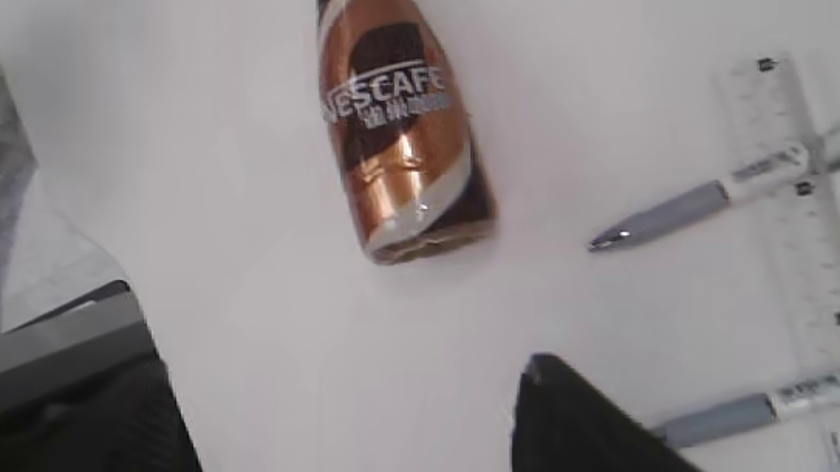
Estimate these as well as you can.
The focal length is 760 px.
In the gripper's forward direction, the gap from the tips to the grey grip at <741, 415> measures 5 in.
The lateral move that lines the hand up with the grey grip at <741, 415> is 6 in to the right.
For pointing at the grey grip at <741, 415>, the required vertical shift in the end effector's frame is down.
